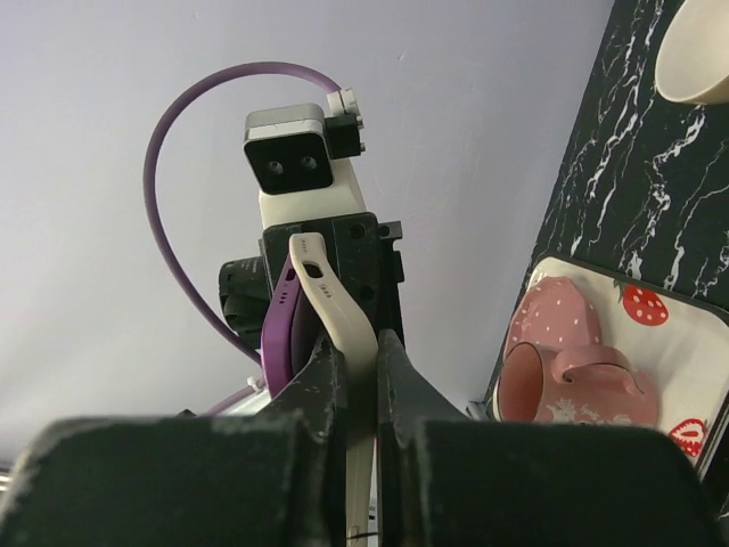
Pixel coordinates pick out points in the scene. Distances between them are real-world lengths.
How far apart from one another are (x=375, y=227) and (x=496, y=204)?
21.80 inches

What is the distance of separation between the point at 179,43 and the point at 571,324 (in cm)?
66.9

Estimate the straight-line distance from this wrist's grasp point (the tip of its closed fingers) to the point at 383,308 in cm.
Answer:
8.3

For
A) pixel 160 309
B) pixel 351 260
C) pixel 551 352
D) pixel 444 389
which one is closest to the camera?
pixel 351 260

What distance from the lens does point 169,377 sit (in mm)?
776

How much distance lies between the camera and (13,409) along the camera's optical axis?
0.771 m

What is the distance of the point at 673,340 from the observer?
399 mm

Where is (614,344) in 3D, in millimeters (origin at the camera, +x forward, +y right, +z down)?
(473, 262, 71)

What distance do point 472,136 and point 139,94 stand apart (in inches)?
20.18

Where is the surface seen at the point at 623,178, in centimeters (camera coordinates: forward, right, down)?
(52.7, 30.3, -11.9)

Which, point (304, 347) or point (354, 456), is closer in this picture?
point (354, 456)

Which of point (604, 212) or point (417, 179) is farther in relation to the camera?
point (417, 179)

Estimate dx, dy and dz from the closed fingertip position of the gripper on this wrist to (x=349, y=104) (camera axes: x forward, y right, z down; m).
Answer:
(0.089, -0.009, -0.112)

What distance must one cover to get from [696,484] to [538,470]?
1.1cm

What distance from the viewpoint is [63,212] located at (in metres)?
0.698

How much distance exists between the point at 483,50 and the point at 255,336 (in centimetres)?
58.0

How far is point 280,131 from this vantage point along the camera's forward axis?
21.9 cm

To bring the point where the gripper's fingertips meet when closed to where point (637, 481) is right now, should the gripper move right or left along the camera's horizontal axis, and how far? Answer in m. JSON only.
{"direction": "right", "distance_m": 0.021}

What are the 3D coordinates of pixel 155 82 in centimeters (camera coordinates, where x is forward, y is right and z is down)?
(66.0, -31.9, -29.2)

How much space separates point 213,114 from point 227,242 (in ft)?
0.646

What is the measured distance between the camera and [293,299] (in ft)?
0.471

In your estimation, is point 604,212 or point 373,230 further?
point 604,212

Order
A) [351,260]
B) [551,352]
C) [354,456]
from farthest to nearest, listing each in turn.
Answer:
[551,352] → [351,260] → [354,456]

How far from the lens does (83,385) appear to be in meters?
0.770

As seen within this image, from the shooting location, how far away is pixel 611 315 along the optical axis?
490mm

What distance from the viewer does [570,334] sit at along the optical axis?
54.0 cm

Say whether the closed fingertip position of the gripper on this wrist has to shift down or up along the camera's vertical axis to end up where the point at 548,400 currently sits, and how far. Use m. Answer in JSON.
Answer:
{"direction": "down", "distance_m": 0.085}
